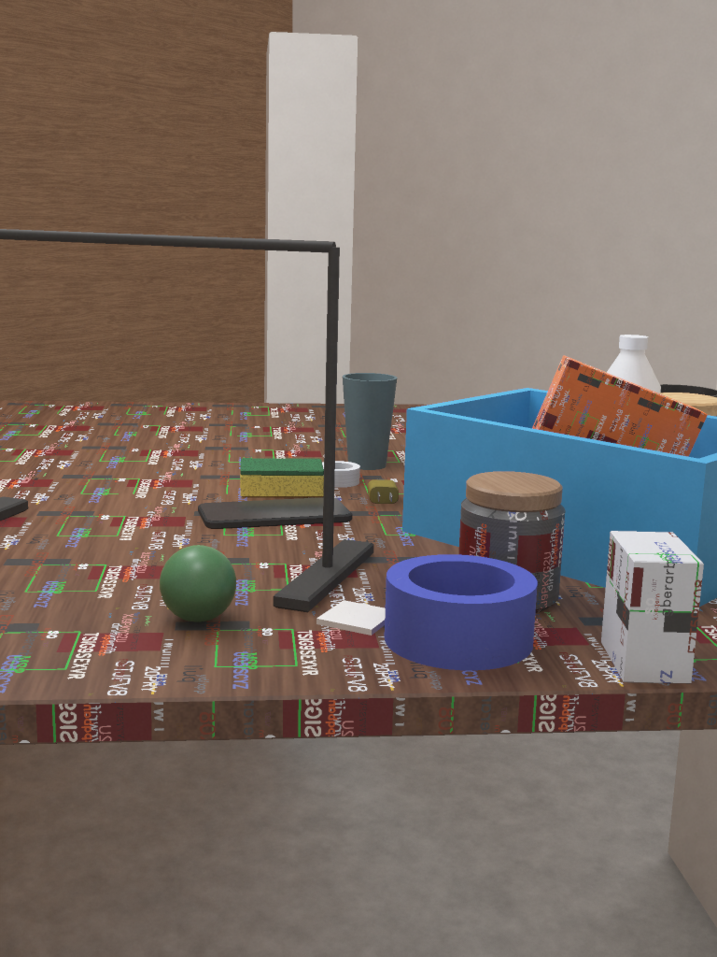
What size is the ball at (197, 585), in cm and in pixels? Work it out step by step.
Real size ≈ 5.6 cm
Edge pixels: (197, 545), (197, 621)
Apparent size = 621 - 545 = 76 px
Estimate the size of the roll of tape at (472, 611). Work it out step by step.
Real size ≈ 10.3 cm
Edge pixels: (386, 609), (534, 614)
Apparent size = √((534 - 386)² + (614 - 609)²) = 148 px
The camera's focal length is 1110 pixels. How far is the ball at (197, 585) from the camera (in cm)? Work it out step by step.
Distance = focal length × real size / apparent size = 1110 × 5.6 / 76 = 81.8 cm
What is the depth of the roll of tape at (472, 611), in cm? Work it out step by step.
Distance = focal length × real size / apparent size = 1110 × 10.3 / 148 = 77.2 cm
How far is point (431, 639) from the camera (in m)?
0.752
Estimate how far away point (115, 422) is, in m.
1.555
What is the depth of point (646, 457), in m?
0.881
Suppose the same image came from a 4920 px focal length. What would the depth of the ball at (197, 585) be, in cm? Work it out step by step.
Distance = focal length × real size / apparent size = 4920 × 5.6 / 76 = 362.5 cm
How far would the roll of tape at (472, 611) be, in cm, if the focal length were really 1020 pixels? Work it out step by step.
Distance = focal length × real size / apparent size = 1020 × 10.3 / 148 = 71.0 cm
